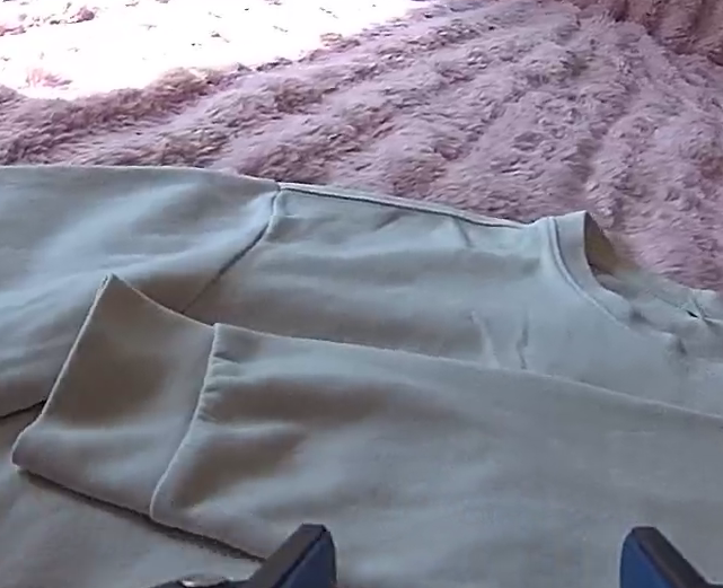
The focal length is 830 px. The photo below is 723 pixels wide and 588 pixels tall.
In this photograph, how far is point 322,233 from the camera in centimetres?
44.1

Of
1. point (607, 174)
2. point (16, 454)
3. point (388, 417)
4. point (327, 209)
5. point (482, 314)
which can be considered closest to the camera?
point (16, 454)

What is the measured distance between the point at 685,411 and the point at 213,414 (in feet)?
0.678

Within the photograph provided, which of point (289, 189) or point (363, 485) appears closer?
point (363, 485)

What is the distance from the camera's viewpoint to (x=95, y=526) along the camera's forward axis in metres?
0.253

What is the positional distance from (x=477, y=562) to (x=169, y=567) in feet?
0.328

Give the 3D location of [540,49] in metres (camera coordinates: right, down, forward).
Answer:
(0.223, -0.315, 1.034)

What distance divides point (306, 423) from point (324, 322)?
0.068 meters

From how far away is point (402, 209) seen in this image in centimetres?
49.5

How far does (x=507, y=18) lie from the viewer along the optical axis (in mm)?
1194

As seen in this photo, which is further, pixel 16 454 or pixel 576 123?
pixel 576 123

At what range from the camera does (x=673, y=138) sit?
79.8cm

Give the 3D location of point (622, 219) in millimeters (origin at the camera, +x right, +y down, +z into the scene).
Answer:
(181, -53, 570)

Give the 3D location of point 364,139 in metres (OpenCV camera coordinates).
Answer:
(0.001, -0.111, 0.601)

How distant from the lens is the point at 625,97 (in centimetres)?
94.5

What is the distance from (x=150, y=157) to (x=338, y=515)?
285mm

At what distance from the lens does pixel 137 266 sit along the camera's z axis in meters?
0.363

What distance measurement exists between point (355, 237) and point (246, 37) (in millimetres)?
414

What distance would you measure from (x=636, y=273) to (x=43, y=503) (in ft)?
1.198

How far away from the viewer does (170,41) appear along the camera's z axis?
2.392ft

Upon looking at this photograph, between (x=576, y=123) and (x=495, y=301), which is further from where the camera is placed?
(x=576, y=123)

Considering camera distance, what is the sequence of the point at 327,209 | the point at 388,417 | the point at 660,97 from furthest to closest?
the point at 660,97 → the point at 327,209 → the point at 388,417

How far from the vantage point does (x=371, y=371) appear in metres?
0.343
